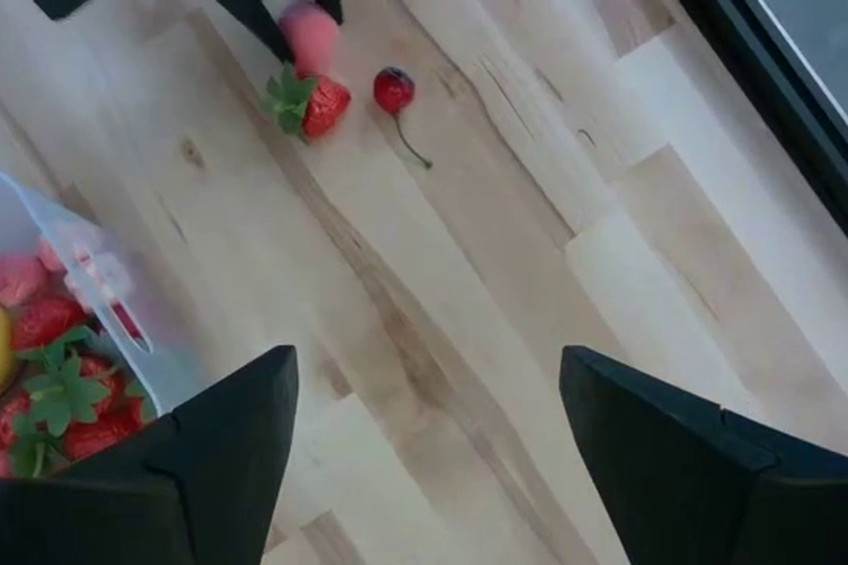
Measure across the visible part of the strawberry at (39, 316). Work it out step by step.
Physical size ≈ 2.1 cm
Opposite edges: (31, 302), (54, 339)
Apparent size = √((54 − 31)² + (339 − 302)²) = 44 px
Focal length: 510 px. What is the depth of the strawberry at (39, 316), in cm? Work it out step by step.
Distance from the camera = focal length × physical size / apparent size = 510 × 2.1 / 44 = 24.3 cm
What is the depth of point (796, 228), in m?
0.28
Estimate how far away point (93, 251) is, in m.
0.24
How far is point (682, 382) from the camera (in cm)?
27.2
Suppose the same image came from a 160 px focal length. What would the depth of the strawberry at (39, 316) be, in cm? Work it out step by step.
Distance from the camera = focal length × physical size / apparent size = 160 × 2.1 / 44 = 7.6 cm
